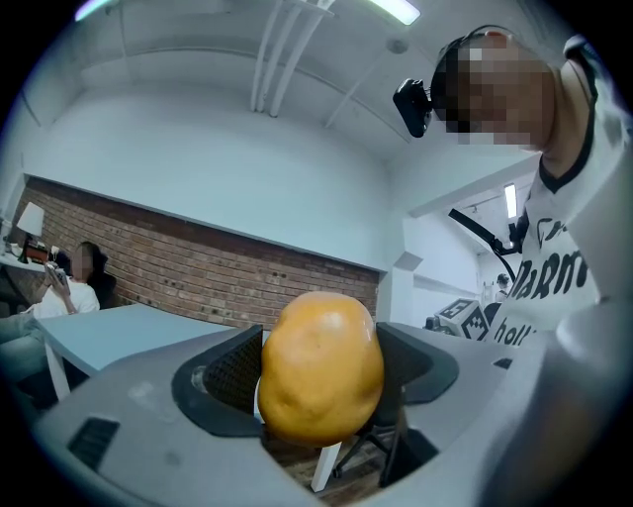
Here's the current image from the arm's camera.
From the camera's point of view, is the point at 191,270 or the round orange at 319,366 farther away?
The point at 191,270
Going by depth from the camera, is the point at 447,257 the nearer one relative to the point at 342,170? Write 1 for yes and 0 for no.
0
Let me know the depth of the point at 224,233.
About 1.02 meters
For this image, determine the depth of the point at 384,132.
About 1.51 meters
